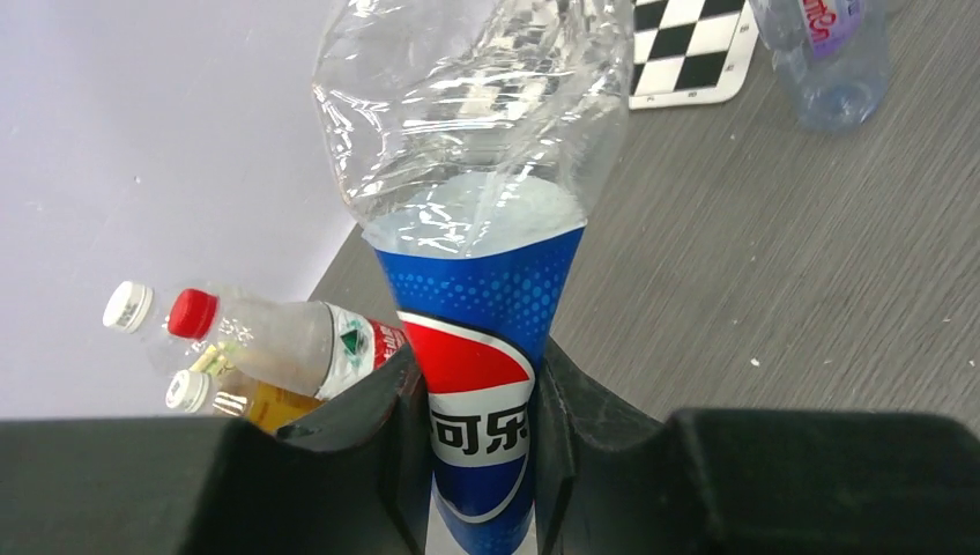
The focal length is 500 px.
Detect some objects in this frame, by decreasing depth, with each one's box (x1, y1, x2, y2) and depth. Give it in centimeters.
black and white checkerboard: [630, 0, 758, 109]; 43.0 cm
clear bottle with white cap: [103, 281, 247, 375]; 39.5 cm
clear bottle with white cap: [165, 369, 322, 434]; 39.4 cm
clear bottle with red cap: [166, 288, 406, 400]; 36.2 cm
clear bottle with purple label: [749, 0, 890, 132]; 26.7 cm

